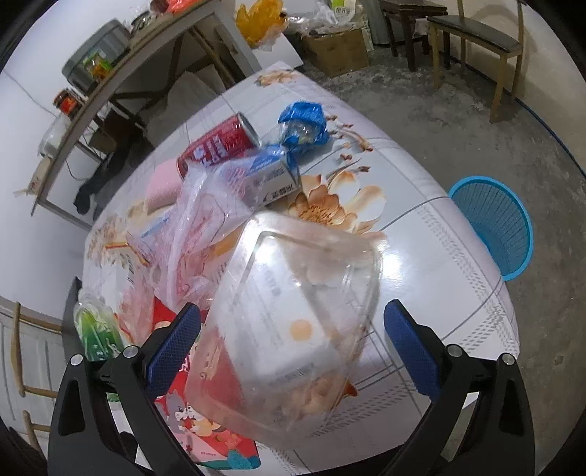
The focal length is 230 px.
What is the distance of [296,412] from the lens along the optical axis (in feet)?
0.439

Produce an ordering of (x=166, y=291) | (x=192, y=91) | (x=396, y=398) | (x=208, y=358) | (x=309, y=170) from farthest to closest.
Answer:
(x=192, y=91) → (x=309, y=170) → (x=208, y=358) → (x=166, y=291) → (x=396, y=398)

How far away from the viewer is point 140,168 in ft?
1.404

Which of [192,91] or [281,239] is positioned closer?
[281,239]

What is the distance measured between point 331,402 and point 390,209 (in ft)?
0.511

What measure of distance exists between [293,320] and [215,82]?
130.4cm

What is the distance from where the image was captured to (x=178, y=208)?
144mm

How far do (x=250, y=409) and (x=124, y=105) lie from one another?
2087 millimetres

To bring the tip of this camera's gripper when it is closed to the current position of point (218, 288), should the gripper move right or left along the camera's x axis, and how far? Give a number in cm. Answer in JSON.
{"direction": "left", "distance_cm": 5.6}

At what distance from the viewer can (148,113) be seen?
3.015 ft

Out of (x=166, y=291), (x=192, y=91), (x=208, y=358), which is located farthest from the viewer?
(x=192, y=91)

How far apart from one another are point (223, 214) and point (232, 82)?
1.355 m

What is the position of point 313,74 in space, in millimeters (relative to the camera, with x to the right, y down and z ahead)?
(149, -1066, 1143)

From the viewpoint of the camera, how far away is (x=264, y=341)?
13.6 cm

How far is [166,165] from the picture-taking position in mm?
295

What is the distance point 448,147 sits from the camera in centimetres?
64.4

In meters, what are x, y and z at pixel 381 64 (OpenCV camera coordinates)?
(0.564, -1.092, 0.974)

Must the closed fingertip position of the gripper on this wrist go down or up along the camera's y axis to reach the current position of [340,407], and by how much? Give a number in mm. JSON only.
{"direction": "down", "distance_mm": 81}

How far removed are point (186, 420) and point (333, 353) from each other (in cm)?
16.0

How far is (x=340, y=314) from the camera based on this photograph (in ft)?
0.508

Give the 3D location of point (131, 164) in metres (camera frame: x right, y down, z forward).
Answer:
(-0.739, -0.363, 0.814)

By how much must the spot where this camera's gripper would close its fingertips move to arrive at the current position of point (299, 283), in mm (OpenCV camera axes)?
(5, -9, 15)

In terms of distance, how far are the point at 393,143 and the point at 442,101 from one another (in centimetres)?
96.7

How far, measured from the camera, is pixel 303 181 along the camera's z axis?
21.3 centimetres

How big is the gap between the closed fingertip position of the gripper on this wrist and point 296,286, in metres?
0.017

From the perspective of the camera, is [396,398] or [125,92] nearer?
[396,398]

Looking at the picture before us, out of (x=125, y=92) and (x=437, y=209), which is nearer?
(x=437, y=209)
